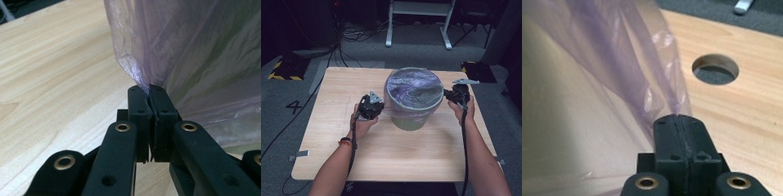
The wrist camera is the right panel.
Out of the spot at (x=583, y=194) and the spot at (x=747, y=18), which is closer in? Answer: the spot at (x=583, y=194)
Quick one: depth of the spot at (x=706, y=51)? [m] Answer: 0.320 meters
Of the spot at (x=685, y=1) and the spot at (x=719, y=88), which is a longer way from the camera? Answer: the spot at (x=685, y=1)
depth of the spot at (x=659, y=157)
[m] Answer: 0.077 meters
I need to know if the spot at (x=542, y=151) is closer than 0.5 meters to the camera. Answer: yes
